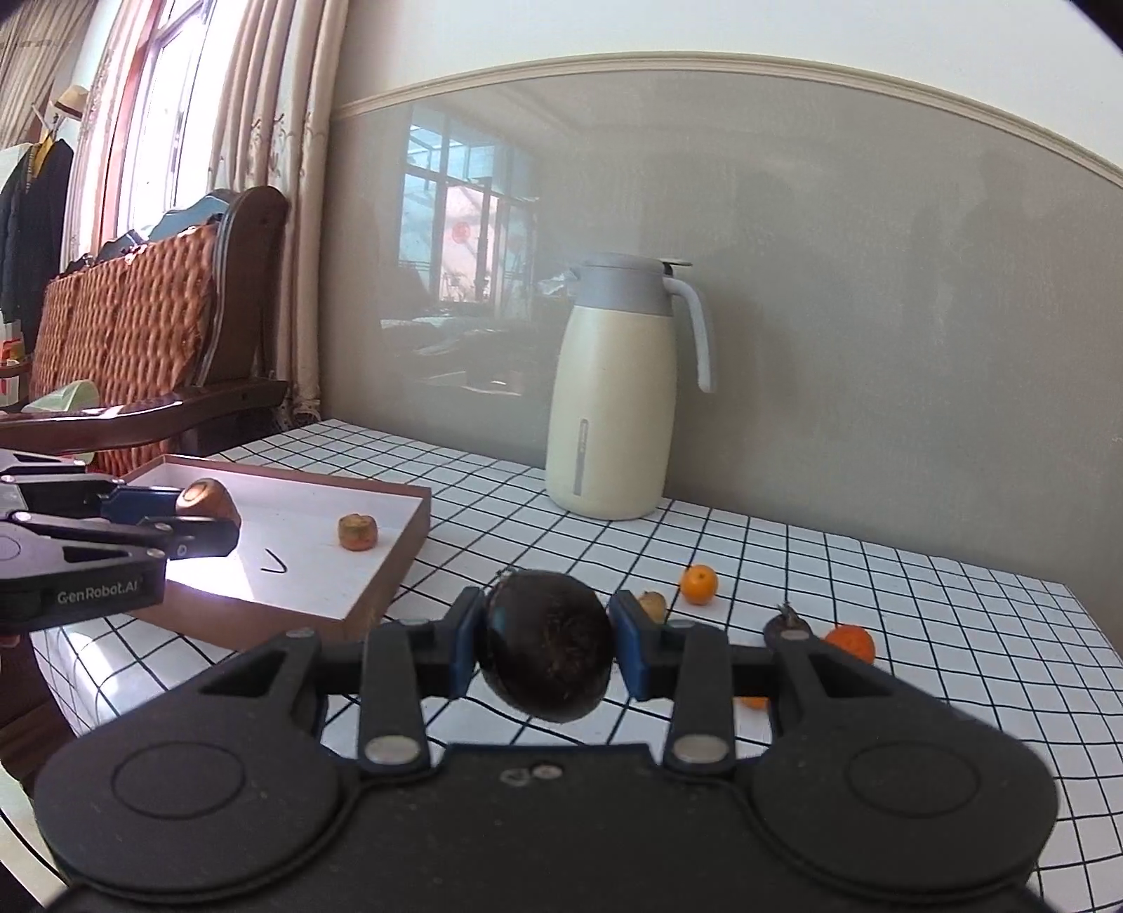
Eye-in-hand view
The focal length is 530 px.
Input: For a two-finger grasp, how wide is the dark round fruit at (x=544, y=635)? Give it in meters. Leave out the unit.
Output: 0.032
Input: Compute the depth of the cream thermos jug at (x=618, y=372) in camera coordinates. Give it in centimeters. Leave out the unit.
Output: 50.6
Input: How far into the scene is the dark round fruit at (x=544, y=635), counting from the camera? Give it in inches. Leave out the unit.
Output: 4.5
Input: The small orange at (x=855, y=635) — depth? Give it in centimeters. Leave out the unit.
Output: 31.1
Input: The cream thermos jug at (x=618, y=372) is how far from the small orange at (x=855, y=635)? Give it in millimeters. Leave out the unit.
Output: 326
